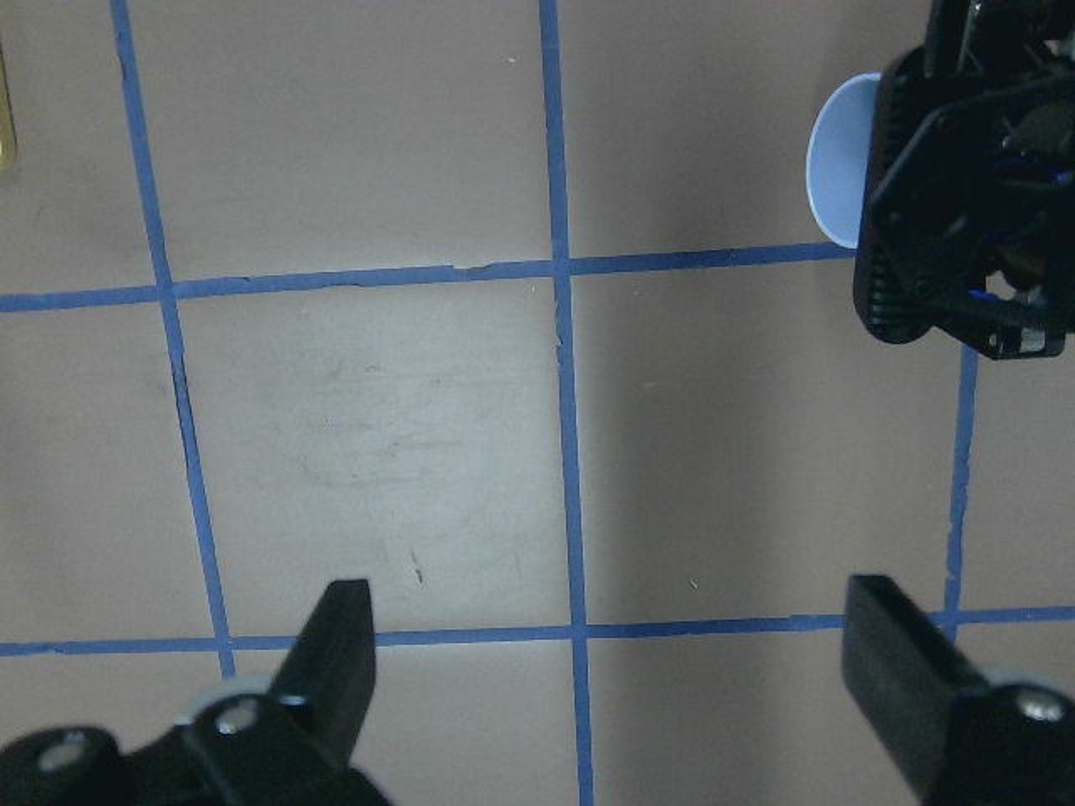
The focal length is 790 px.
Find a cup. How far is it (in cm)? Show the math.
Location: (837, 151)
Opposite edges: (827, 236), (847, 81)
Span in the image = √((847 − 827)² + (236 − 81)²) = 156 px
True span ≈ 7.6 cm
Distance = focal length × true span ÷ span in the image = 790 × 7.6 ÷ 156 = 38.5 cm
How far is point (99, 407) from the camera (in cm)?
49.4
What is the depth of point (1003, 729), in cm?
9.4
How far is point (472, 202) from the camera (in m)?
0.458
